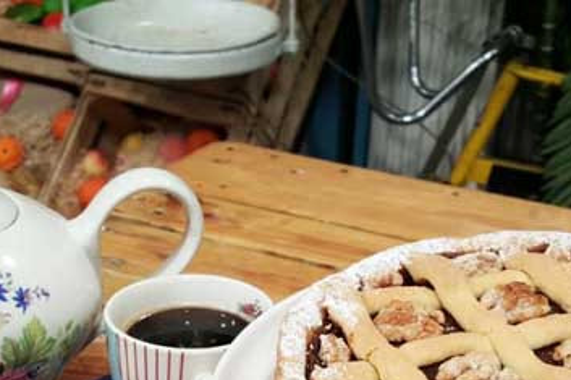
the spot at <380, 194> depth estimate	1.30m.
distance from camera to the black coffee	0.93m.
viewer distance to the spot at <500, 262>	0.91m.
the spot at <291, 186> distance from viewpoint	1.30m.
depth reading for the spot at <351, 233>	1.22m.
